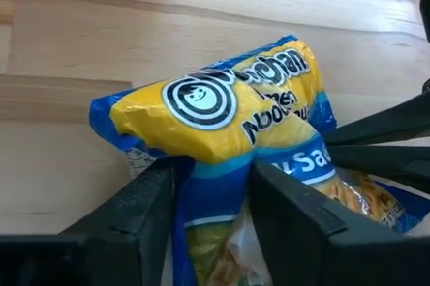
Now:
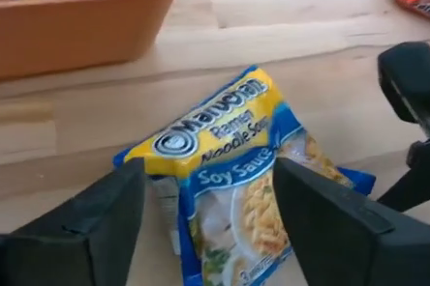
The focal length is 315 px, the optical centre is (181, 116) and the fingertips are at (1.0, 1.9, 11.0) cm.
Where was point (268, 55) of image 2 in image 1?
[303, 17]
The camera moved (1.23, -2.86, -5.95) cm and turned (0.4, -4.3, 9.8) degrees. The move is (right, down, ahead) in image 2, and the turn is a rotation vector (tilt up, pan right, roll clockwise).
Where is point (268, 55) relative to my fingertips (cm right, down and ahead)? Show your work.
Match in image 1: (303, 17)
Lens distortion: small
With the camera's turn undone = (303, 17) rotated by (-0.4, 4.3, -9.8) degrees = (311, -5)
Shift in y = -5 − 55 = -60 px
Pixels from centre = -5 − 116 = -121 px
Depth = (focal length × move down − pixels from centre × move ahead) ÷ shift = (315 × (-2.86) − (-121) × (-5.95)) ÷ (-60) = (-900.9 − 719.95) ÷ (-60) = -1620.85 ÷ (-60) = 27.0 cm
Right of the camera = (x − centre x) × depth ÷ focal length = (268 − 181) × 27.0 ÷ 315 = 7.5 cm
Down from the camera = (y − centre y) × depth ÷ focal length = (55 − 116) × 27.0 ÷ 315 = -5.2 cm
Offset = (right, down, depth) − fingertips = (7.5, -5.2, 27.0) − (1.0, 1.9, 11.0) = (6.5, -7.1, 16.0) cm
Would the fingertips close on that exact spot? no
